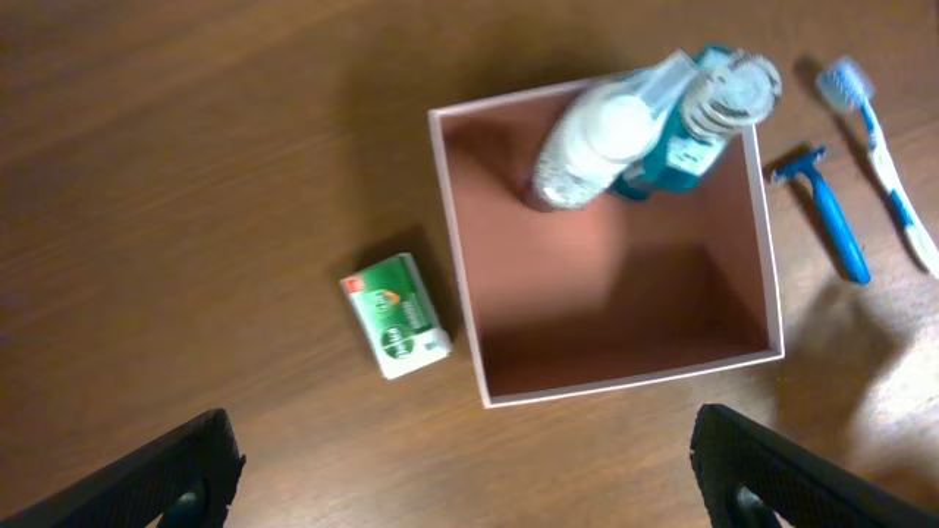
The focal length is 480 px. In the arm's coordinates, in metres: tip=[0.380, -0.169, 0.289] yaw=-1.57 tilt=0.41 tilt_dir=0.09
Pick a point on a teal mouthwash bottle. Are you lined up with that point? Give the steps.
Teal mouthwash bottle: pixel (735, 90)
Going straight down, the gripper lands at: (485, 289)
Offset right in the picture ~ 0.108 m
Offset up in the picture ~ 0.106 m
Picture right, in the arm's axes = (cos(yaw), sin(yaw)) = (cos(-1.57), sin(-1.57)) = (0.001, -1.000)
Picture up, in the arm's axes = (-sin(yaw), cos(yaw)) = (1.000, 0.001)
Move = offset right * picture right + offset up * picture up = 0.108 * (0.001, -1.000) + 0.106 * (1.000, 0.001) = (0.106, -0.108) m
Goal = tip + move = (0.380, -0.169) + (0.106, -0.108) = (0.486, -0.277) m
Distance to move = sqrt(0.106**2 + (-0.108)**2) = 0.151 m
Lined up (within 0.02 m)? 0.151 >= 0.02, so no
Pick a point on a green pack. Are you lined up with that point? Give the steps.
Green pack: pixel (408, 339)
Going straight down, the gripper lands at: (485, 289)
Offset right in the picture ~ -0.059 m
Offset up in the picture ~ -0.037 m
Picture right, in the arm's axes = (cos(yaw), sin(yaw)) = (cos(-1.57), sin(-1.57)) = (0.001, -1.000)
Picture up, in the arm's axes = (-sin(yaw), cos(yaw)) = (1.000, 0.001)
Move = offset right * picture right + offset up * picture up = -0.059 * (0.001, -1.000) + (-0.037) * (1.000, 0.001) = (-0.037, 0.059) m
Goal = tip + move = (0.380, -0.169) + (-0.037, 0.059) = (0.343, -0.110) m
Distance to move = sqrt((-0.037)**2 + 0.059**2) = 0.070 m
Lined up (within 0.02 m)? 0.070 >= 0.02, so no
